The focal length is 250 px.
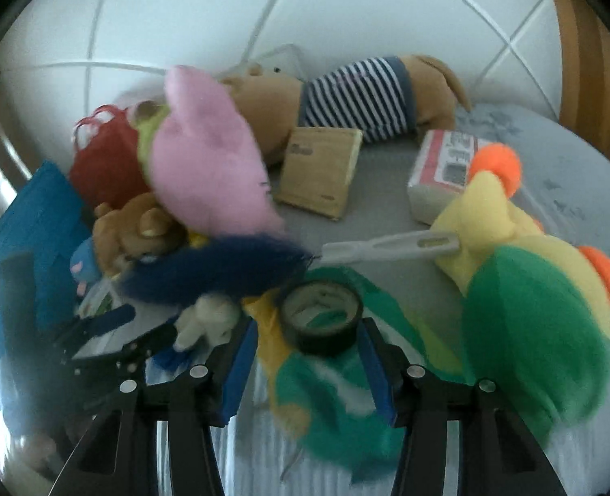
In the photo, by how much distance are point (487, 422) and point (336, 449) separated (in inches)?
4.10

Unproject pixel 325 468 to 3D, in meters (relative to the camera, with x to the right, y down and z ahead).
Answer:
(0.014, 0.152, 0.123)

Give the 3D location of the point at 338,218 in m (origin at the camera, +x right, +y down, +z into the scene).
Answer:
(0.035, -0.031, 0.260)

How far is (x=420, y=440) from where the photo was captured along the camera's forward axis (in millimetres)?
44

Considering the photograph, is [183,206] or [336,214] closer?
[183,206]

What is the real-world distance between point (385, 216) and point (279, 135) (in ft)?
0.555

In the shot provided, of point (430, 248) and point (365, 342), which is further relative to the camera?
point (430, 248)

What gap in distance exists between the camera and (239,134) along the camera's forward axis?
199 millimetres

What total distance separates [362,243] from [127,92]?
614 mm

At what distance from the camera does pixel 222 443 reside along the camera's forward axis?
0.508 feet

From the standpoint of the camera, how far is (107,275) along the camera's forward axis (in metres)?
0.311

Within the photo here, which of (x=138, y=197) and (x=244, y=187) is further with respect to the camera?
(x=138, y=197)

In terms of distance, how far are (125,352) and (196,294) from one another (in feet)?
0.325

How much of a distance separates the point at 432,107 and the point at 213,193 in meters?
0.275

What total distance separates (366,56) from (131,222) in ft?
1.539

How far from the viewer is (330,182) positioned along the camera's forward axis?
0.261 m

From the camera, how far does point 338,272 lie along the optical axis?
0.190 metres

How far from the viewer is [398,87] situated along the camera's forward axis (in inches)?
9.50

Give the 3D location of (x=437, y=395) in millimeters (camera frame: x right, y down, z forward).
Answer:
(40, 45, 59)

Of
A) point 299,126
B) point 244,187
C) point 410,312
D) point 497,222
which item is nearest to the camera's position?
point 497,222

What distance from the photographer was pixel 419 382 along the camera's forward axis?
0.066 m

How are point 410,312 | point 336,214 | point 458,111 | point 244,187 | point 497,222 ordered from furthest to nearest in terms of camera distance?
point 458,111, point 336,214, point 244,187, point 410,312, point 497,222

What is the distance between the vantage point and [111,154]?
0.359 meters
